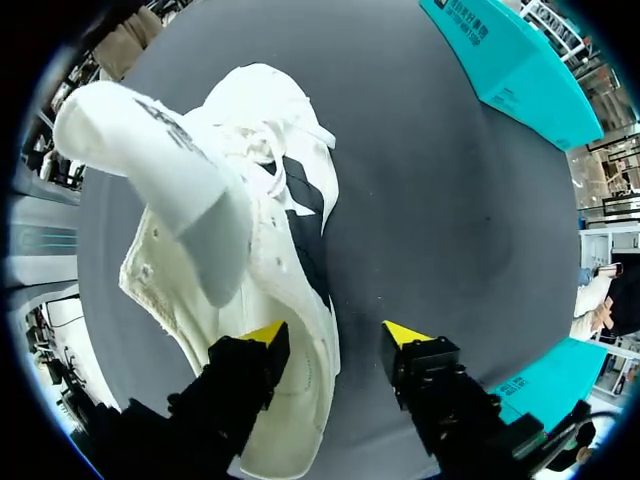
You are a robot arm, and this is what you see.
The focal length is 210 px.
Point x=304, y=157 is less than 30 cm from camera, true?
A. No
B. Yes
B
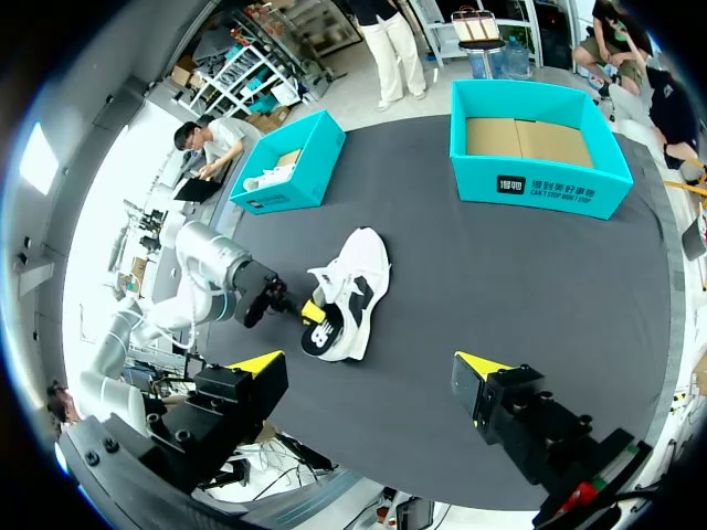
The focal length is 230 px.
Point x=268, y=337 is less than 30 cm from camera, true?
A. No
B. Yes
A
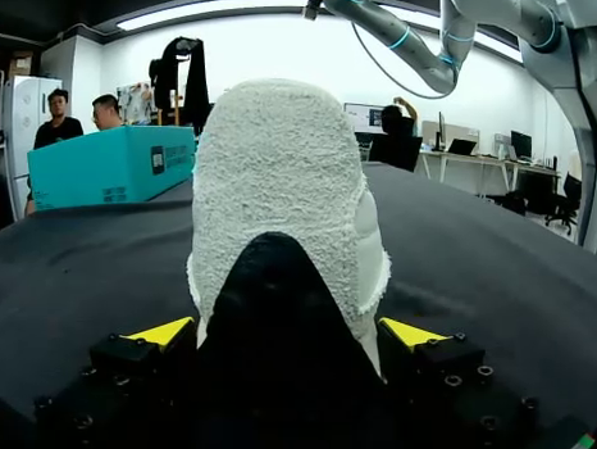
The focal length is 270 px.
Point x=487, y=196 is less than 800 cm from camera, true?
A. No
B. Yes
B
